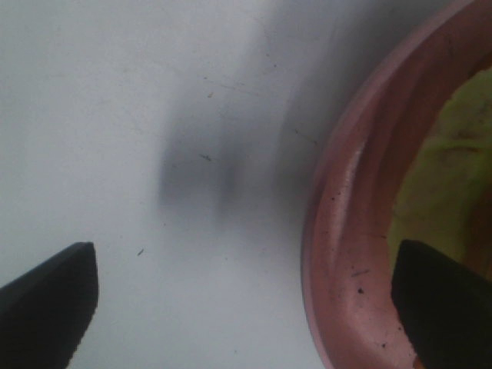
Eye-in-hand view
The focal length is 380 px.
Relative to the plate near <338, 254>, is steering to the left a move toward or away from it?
away from

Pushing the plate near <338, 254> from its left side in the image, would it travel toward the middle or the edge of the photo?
the edge

